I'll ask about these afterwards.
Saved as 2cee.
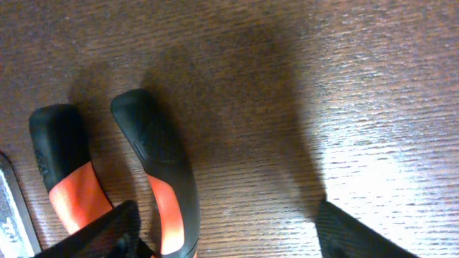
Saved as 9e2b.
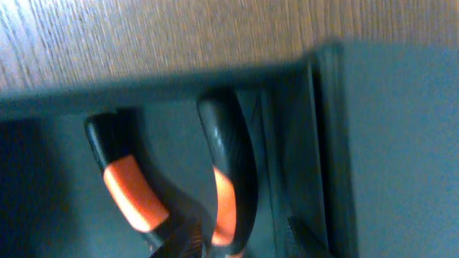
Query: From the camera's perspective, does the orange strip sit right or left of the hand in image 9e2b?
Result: left
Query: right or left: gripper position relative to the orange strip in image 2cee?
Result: right
